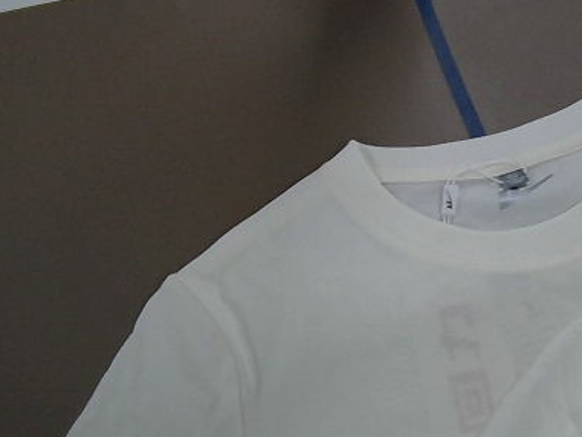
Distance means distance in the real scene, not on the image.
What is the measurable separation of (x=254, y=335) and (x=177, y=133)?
14.2 centimetres

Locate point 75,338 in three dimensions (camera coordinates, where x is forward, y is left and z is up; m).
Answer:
(0.387, 0.115, -0.064)

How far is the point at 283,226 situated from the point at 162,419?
0.400 feet

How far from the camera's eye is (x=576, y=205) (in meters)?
0.39

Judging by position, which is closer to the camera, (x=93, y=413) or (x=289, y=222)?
(x=93, y=413)

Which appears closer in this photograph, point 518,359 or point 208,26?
point 518,359

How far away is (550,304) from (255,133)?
0.20m

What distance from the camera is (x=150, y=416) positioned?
362 millimetres

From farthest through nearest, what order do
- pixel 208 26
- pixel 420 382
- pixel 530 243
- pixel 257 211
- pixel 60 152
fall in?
pixel 208 26 > pixel 60 152 > pixel 257 211 > pixel 530 243 > pixel 420 382

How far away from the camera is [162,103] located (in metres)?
0.46

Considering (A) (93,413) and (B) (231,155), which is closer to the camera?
(A) (93,413)

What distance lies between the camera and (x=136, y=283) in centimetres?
39.9

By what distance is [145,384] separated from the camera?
1.213 feet

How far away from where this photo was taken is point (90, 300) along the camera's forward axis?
0.40 metres

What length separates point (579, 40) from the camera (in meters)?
0.45

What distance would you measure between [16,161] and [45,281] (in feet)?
0.28

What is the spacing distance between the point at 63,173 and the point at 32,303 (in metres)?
0.08

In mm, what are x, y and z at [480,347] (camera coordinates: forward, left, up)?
(360, -98, -67)

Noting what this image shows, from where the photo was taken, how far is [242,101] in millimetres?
450

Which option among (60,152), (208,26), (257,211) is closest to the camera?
(257,211)

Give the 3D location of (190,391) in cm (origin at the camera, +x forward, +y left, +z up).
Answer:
(36.5, 5.1, -8.9)

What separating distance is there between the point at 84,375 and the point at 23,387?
3.2cm

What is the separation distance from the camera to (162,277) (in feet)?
1.31
